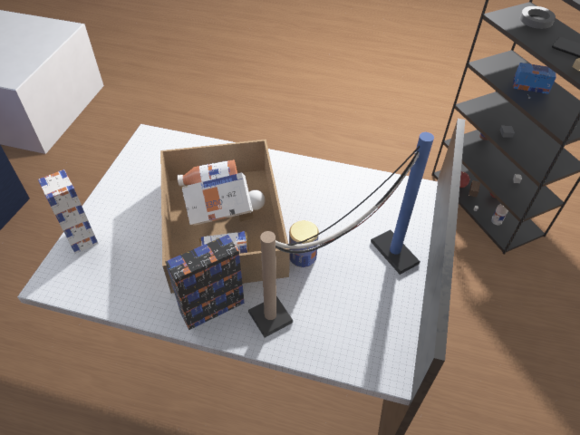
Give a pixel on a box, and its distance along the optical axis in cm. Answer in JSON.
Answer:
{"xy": [68, 210], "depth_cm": 126.4}

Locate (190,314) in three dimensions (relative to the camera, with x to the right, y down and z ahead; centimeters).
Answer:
(-22.7, 22.0, 118.5)

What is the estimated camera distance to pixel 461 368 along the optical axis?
1.884 metres

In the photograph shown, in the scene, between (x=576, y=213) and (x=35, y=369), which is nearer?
(x=35, y=369)

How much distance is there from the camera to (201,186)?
1.335m

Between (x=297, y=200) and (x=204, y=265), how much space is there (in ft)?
1.593

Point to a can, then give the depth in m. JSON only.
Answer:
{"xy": [301, 234], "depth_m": 1.282}

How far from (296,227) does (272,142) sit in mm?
1430

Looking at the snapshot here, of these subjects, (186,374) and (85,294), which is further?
(186,374)

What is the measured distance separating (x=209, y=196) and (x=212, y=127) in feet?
4.855

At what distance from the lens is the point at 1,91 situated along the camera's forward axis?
7.623ft

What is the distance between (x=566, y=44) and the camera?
1750 mm

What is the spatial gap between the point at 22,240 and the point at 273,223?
136.6cm

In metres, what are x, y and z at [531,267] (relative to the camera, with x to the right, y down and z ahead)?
(1.013, 0.211, 2.176)

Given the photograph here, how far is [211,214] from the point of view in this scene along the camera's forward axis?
4.365 ft

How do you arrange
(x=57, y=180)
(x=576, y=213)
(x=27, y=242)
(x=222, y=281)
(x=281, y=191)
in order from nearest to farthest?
(x=222, y=281)
(x=57, y=180)
(x=281, y=191)
(x=27, y=242)
(x=576, y=213)

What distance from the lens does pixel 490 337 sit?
1.965 metres

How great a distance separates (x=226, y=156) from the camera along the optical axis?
150.9 centimetres

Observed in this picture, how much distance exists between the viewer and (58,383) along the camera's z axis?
1829 millimetres
